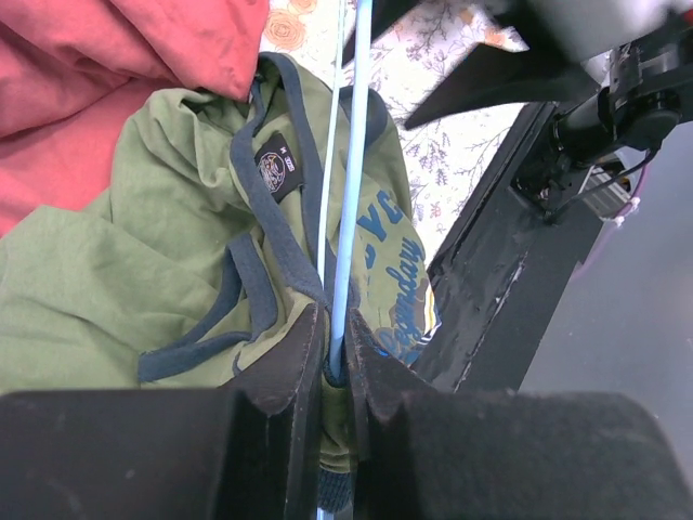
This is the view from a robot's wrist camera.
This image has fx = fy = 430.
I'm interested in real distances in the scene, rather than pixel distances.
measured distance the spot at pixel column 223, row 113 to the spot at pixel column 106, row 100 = 8.7 centimeters
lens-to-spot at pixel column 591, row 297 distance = 44.0 centimeters
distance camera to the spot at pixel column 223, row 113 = 33.4 centimeters
